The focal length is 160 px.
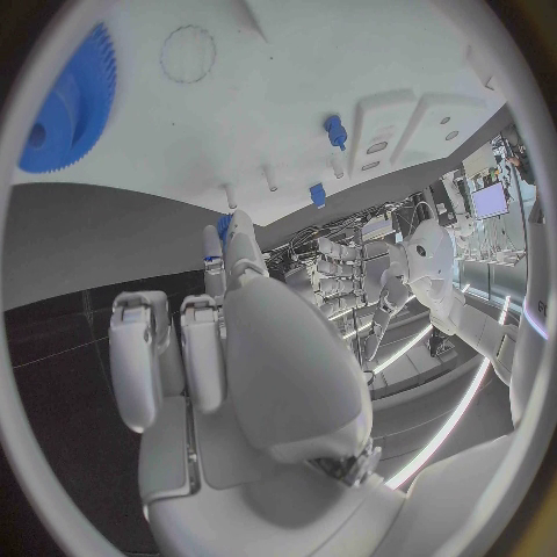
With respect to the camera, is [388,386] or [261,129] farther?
[388,386]

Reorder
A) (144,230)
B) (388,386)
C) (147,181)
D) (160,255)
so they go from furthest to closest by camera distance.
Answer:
(388,386), (160,255), (144,230), (147,181)

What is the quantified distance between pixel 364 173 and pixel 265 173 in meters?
0.140

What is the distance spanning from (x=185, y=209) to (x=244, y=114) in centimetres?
11.0

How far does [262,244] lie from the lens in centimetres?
48.4

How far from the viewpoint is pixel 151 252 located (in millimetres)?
204

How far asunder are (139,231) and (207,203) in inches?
3.41

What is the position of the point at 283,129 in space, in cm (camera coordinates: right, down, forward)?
(0.7, -8.3, 9.0)

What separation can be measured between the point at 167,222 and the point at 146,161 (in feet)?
0.314

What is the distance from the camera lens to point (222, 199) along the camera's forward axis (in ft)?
0.491

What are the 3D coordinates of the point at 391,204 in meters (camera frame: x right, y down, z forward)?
(0.450, -0.225, 0.470)

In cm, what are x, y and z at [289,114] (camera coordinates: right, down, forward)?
(1.0, -8.4, 7.8)

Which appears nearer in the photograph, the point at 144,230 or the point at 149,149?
the point at 149,149

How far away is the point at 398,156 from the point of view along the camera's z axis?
13.2 cm

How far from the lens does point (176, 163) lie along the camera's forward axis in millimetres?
82

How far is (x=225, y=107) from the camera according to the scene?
6.2 centimetres

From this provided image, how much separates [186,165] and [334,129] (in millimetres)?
107

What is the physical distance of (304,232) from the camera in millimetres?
506

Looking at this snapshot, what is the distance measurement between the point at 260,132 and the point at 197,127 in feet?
0.136

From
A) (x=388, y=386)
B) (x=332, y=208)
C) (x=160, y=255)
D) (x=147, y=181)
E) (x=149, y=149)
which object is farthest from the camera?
(x=388, y=386)

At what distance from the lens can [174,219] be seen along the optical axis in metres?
0.155

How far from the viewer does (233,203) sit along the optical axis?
13.4 centimetres
